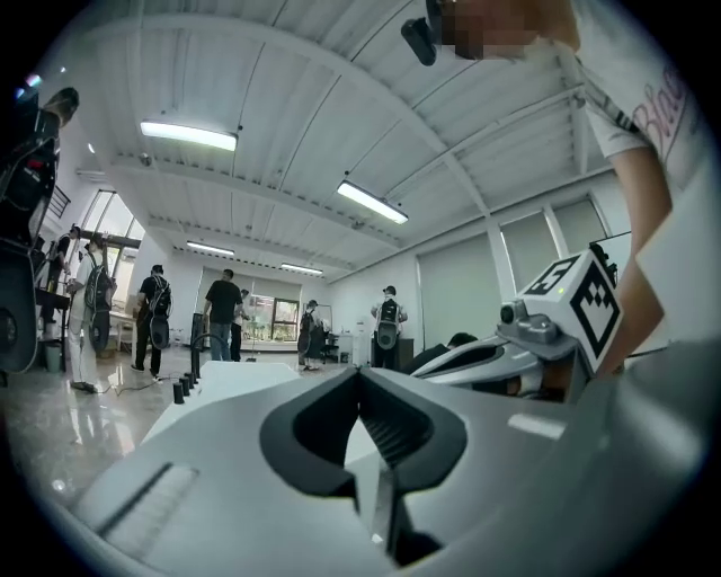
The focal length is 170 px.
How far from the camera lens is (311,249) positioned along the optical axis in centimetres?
411.5

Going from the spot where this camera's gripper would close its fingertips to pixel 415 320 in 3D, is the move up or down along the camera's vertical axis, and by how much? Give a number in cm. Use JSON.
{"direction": "down", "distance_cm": 61.4}

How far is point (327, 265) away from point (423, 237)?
2.52 meters

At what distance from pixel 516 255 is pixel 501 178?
1171 millimetres

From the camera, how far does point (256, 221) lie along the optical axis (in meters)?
2.90

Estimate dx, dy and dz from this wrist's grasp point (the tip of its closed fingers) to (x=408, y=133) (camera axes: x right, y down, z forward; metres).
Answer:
(0.511, -1.663, 1.270)

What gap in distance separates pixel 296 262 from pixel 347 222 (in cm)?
228.3

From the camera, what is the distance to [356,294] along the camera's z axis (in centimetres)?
482.4

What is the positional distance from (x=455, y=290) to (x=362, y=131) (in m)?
2.81

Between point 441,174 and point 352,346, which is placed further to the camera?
point 352,346

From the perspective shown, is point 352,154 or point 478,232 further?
point 478,232

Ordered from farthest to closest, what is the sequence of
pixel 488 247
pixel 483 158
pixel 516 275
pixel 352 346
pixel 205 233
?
pixel 352 346, pixel 205 233, pixel 488 247, pixel 516 275, pixel 483 158

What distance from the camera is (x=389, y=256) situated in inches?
153.67

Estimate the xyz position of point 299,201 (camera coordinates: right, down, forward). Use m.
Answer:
(-0.906, -1.321, 2.360)

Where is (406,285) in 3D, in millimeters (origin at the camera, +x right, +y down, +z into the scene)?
(1026, -41, 3594)

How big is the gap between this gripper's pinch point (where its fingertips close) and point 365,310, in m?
4.38

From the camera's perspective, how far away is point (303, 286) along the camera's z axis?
4914 millimetres

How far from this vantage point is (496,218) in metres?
2.25

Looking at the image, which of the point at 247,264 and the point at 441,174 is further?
the point at 247,264

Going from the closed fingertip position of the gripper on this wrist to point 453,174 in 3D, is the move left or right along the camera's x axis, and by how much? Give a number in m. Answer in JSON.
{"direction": "right", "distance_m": 1.238}

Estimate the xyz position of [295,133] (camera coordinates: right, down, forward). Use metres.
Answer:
(-0.665, -1.636, 1.378)

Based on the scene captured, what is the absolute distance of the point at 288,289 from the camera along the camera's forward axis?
4.99 m

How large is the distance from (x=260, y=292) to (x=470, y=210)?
5.55 m

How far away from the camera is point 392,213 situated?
226.7 centimetres

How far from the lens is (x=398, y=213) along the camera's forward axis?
2.27 m

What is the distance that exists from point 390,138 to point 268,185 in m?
1.74

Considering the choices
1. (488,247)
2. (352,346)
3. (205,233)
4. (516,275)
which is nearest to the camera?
(516,275)
